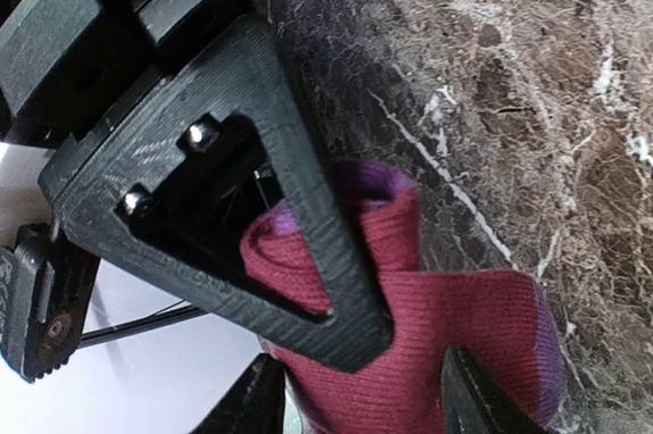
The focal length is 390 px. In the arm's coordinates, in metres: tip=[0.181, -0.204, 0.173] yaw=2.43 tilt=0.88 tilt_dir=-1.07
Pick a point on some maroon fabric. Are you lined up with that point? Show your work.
Maroon fabric: pixel (484, 311)
Where the gripper would land if lowered vertically: (364, 369)
Offset right in the image ≈ 0.018 m
Offset up in the image ≈ 0.014 m
Image right, in the arm's axes = (cos(yaw), sin(yaw)) = (cos(2.43), sin(2.43)) = (-0.757, 0.653)
Image up, in the arm's axes = (-sin(yaw), cos(yaw)) = (-0.653, -0.757)
Move = offset right × image right + offset up × image up = 0.018 × (-0.757, 0.653) + 0.014 × (-0.653, -0.757) = (-0.023, 0.001) m
Target = tip + move = (0.181, -0.204) + (-0.023, 0.001) = (0.158, -0.203) m
Length of the move = √((-0.023)² + 0.001²) = 0.023 m
Lined up (within 0.02 m)? 0.023 ≥ 0.02, so no
